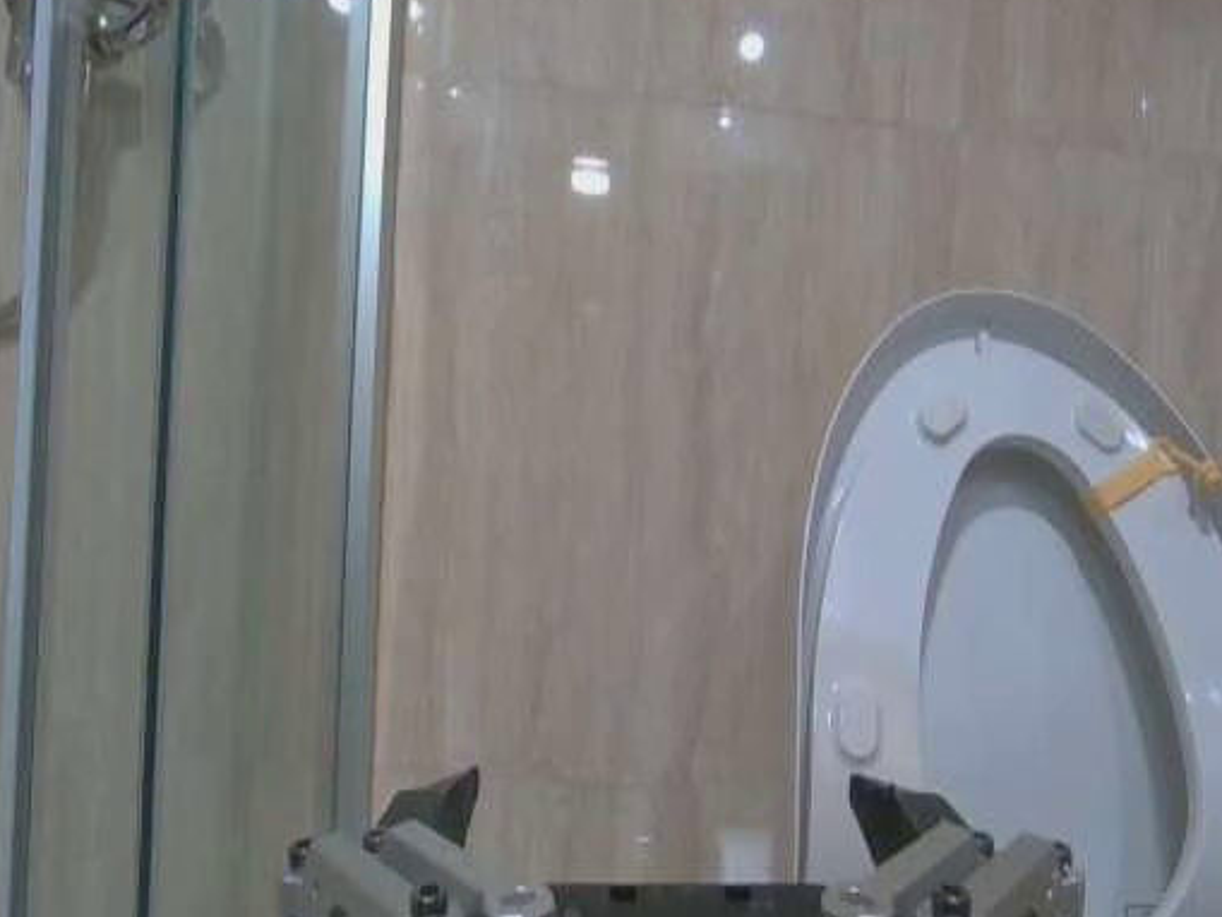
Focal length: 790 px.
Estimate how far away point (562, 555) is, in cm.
85.3
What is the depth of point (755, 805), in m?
0.86
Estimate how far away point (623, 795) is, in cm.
84.1
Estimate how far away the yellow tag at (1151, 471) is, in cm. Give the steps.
Real span ~ 8.5 cm
Edges: (1103, 480), (1215, 461)
Apparent span = sqrt((1215 - 1103)**2 + (480 - 461)**2) = 114 px
Depth = focal length * real span / apparent span = 790 * 8.5 / 114 = 58.9 cm
